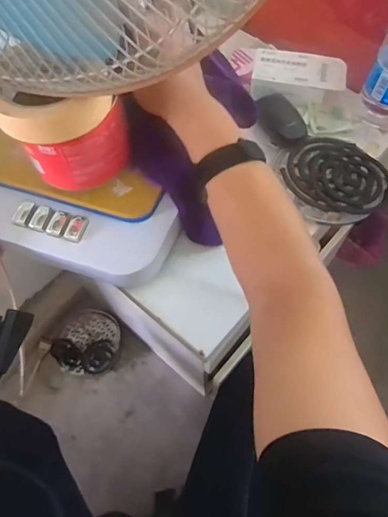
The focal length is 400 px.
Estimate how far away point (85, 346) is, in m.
0.861
